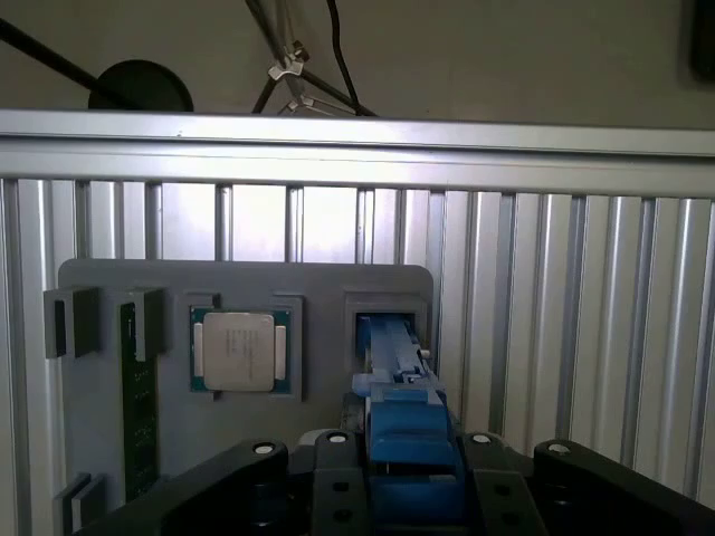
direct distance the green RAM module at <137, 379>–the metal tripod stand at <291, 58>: 23 inches
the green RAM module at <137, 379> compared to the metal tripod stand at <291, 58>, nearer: The green RAM module
